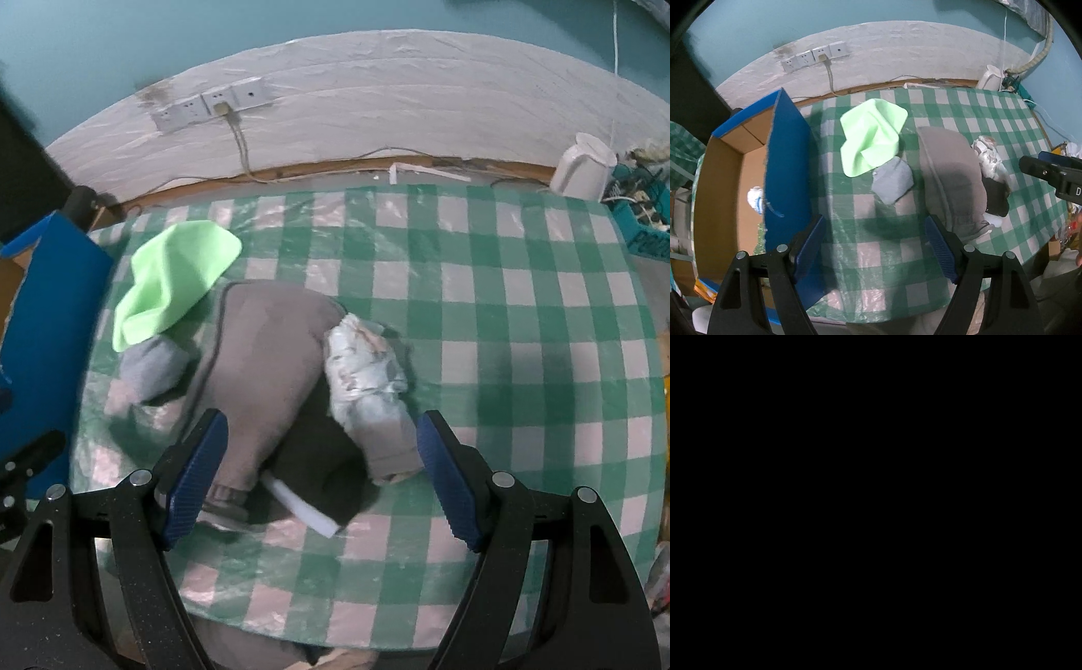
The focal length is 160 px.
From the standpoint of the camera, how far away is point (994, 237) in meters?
0.185

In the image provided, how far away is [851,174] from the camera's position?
22.9 centimetres

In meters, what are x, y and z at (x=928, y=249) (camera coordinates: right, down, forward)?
(0.075, 0.107, 0.195)

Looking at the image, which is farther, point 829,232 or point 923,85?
point 923,85

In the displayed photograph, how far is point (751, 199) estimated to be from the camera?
0.198 meters

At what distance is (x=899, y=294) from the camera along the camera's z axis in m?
0.165

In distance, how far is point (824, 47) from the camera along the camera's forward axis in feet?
1.720

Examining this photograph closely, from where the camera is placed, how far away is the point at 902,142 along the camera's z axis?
0.263 meters

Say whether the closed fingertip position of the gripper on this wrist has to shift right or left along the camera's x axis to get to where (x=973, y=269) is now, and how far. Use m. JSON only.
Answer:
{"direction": "right", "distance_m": 0.046}

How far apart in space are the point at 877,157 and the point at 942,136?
0.375 ft

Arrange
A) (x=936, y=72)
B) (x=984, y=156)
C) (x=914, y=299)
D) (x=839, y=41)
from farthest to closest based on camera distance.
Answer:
(x=936, y=72), (x=839, y=41), (x=984, y=156), (x=914, y=299)

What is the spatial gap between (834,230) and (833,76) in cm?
79.0

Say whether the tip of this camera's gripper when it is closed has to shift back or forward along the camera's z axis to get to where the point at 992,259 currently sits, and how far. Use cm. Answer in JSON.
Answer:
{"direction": "back", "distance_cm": 7.3}

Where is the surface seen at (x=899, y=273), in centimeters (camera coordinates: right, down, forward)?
(3.3, 13.4, 18.1)

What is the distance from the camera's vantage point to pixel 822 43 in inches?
19.92

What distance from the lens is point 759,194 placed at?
0.192m

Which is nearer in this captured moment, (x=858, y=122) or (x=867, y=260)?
(x=867, y=260)

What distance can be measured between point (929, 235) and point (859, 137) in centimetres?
17.8

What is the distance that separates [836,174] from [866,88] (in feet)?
2.459

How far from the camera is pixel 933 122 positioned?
27.6 centimetres

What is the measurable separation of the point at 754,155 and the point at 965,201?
1.330 feet

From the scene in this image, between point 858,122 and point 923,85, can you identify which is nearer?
point 858,122

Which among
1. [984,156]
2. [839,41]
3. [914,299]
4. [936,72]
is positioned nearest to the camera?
[914,299]

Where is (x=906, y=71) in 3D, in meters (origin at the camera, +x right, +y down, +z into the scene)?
(0.175, -0.562, 0.725)

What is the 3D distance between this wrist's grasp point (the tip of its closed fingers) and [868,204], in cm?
8.9

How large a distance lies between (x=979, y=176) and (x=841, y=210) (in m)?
0.200

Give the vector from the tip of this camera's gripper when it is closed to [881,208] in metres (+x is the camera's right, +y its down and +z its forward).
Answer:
(0.009, 0.014, 0.088)
